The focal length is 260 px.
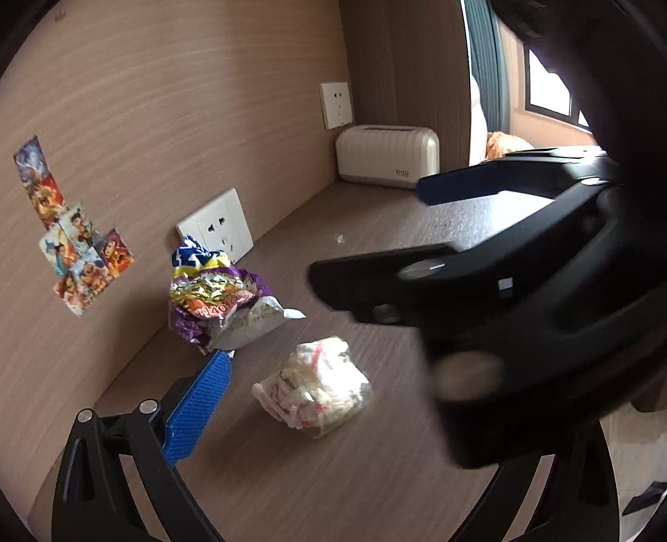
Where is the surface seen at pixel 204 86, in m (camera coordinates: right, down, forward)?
(-0.135, -0.196, 0.200)

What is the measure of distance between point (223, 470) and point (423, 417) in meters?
0.140

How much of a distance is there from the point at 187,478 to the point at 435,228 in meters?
0.359

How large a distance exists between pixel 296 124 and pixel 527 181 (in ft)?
1.094

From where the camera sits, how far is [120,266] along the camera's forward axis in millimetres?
185

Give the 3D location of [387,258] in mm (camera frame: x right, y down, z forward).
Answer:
(14, -3, 67)

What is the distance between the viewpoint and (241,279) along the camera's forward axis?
0.778 ft

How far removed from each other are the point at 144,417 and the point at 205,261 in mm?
169

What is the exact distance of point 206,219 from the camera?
0.830 feet

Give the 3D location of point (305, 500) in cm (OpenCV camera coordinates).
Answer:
(-1.7, 13.6, 11.1)

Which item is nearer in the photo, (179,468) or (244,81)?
(179,468)

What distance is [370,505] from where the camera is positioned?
0.105 m

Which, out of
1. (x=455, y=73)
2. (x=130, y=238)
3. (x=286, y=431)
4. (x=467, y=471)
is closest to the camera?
(x=467, y=471)

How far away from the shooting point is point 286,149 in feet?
1.104

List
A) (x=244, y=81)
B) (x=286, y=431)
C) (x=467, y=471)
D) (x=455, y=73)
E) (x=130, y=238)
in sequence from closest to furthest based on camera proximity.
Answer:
(x=467, y=471)
(x=286, y=431)
(x=130, y=238)
(x=244, y=81)
(x=455, y=73)

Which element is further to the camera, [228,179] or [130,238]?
[228,179]

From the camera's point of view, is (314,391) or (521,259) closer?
(521,259)

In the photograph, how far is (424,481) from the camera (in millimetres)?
111

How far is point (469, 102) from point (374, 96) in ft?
0.584

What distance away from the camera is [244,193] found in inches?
11.73

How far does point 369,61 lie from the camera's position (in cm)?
36.8

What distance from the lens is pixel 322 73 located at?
0.341 m
